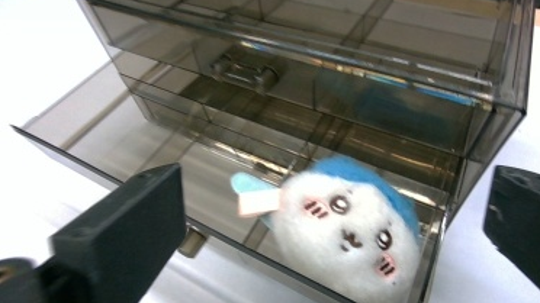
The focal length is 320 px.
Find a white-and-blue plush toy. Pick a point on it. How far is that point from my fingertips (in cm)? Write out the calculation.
Where the fingertips would meet: pixel (330, 173), depth ≈ 11.2 cm
White-and-blue plush toy: pixel (341, 219), depth ≈ 11.7 cm
Forward = object depth − fingertip depth = 11.7 − 11.2 = 0.5 cm
Right of the fingertips ≈ 0.5 cm
Down from the fingertips ≈ 1.8 cm
Distance = √(forward² + right² + down²) = √(0.5² + 0.5² + 1.8²) = 1.9 cm
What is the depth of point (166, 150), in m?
0.238
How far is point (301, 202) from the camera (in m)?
0.122
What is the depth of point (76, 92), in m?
0.190
